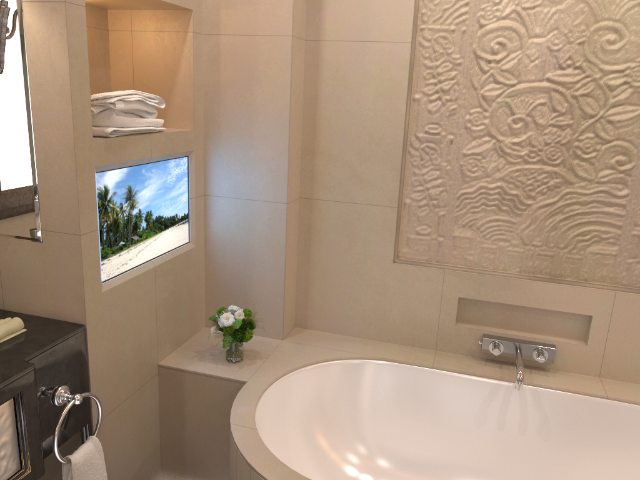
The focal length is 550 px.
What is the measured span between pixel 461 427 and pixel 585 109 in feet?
4.21

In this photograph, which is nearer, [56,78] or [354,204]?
[56,78]

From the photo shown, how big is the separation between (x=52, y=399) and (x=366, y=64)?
1596 mm

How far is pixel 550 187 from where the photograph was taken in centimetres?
211

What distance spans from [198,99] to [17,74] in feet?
2.45

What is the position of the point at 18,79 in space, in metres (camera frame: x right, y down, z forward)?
(-0.85, -0.45, 1.56)

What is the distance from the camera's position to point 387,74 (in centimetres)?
216

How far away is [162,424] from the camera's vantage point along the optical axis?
2.20 meters

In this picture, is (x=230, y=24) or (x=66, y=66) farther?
(x=230, y=24)

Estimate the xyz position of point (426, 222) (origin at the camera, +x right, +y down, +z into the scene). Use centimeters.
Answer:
(44, -7, 228)

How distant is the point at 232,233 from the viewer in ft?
7.69

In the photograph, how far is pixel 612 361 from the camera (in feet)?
7.11

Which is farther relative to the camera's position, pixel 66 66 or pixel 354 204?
pixel 354 204

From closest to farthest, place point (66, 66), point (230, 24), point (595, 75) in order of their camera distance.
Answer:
point (66, 66) → point (595, 75) → point (230, 24)

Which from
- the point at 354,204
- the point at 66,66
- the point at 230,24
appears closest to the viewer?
the point at 66,66

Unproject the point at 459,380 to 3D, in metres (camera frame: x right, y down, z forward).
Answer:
(0.55, 0.56, 2.19)

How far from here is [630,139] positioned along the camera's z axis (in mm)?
1995

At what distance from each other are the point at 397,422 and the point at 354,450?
0.21 m

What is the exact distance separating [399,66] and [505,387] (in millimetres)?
1308

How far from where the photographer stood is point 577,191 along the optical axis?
2085mm

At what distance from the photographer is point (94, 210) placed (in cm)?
168

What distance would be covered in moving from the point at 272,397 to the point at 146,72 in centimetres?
135

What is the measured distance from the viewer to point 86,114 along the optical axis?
160cm
